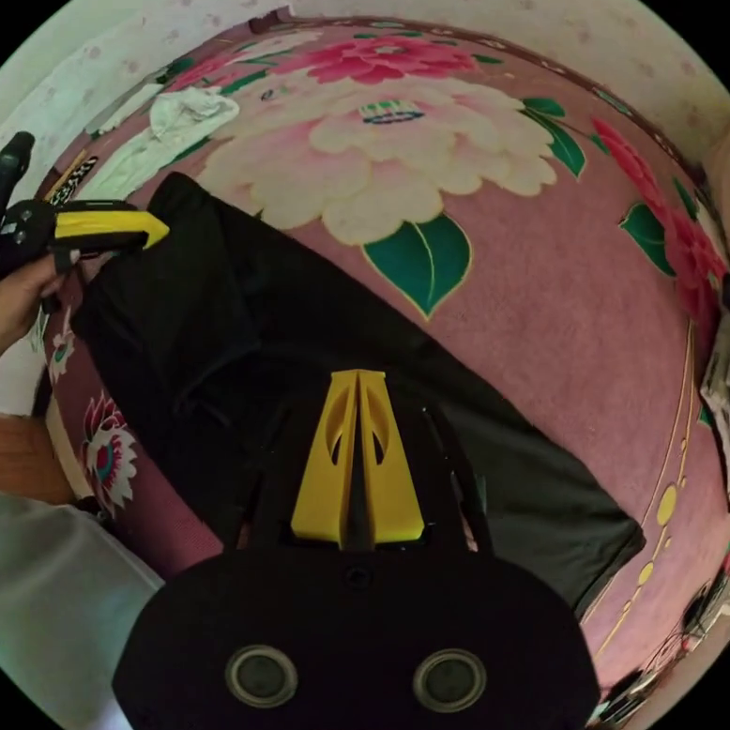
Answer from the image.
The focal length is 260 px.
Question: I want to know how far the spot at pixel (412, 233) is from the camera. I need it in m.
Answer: 0.317 metres

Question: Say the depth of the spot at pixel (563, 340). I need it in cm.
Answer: 27.6 centimetres

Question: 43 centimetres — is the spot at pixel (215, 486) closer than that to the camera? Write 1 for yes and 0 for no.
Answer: 1

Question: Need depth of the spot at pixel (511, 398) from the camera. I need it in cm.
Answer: 26.3 centimetres

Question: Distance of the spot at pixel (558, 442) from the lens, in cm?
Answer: 24.8 centimetres

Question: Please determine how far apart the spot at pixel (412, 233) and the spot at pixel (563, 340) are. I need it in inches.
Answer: 9.3 inches

